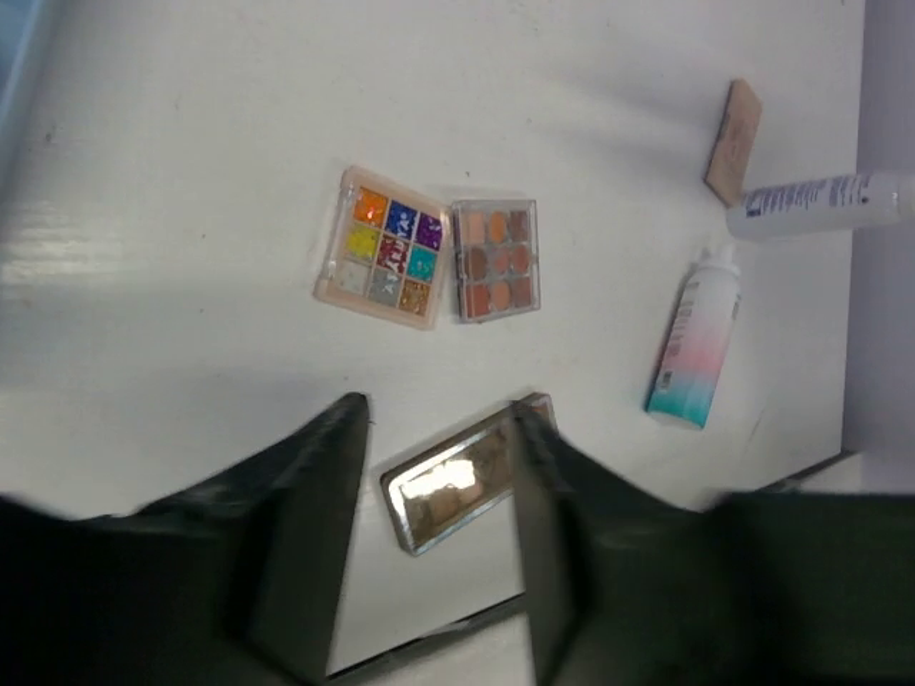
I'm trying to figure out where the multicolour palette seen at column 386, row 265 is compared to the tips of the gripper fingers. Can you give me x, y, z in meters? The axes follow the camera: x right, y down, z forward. (-0.032, -0.062, 0.156)
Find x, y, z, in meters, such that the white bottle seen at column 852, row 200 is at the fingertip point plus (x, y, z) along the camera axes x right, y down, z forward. (0.312, -0.131, 0.281)
